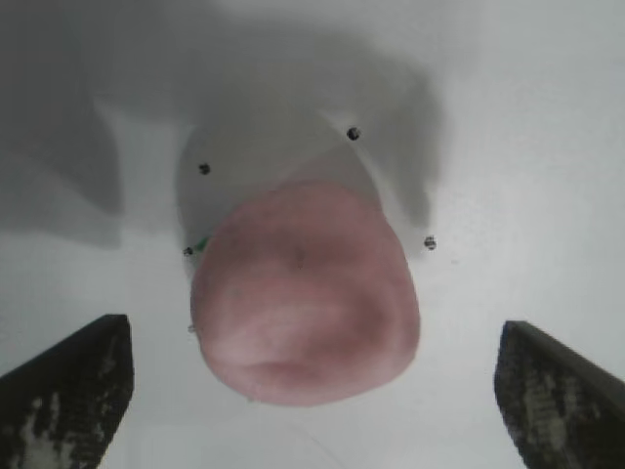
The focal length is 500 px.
### Answer this for the image: the spot at <510, 417> closer to the camera than the spot at <344, 455>? Answer yes or no.
Yes

### So how far away from us is the peach @ <305, 294> in this picture? Reply in plain English.
Looks like 134 mm.

### Is the spot at <52, 153> in front of the spot at <111, 333>, as seen from the camera? Answer yes or no.
No

